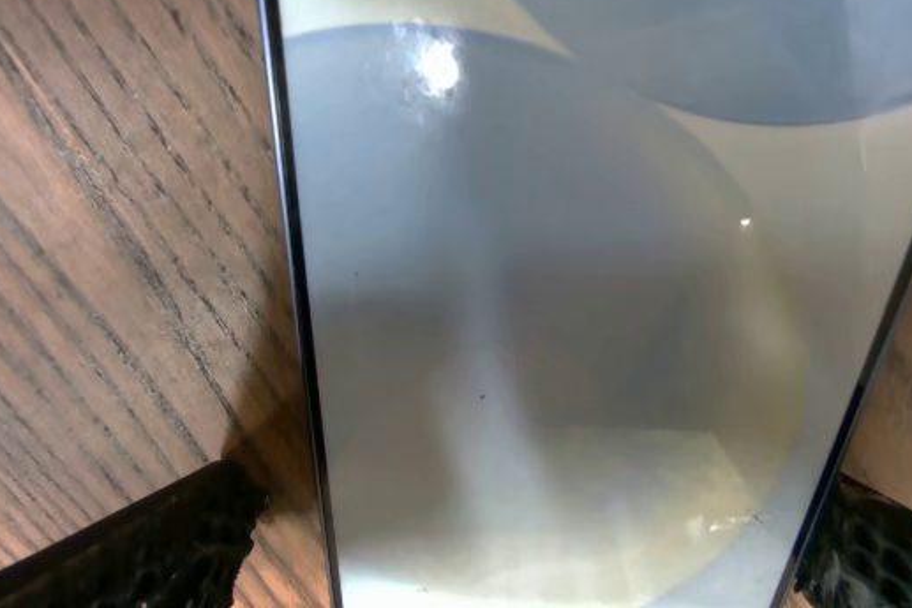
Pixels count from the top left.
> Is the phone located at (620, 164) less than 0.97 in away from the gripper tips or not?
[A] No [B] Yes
[A]
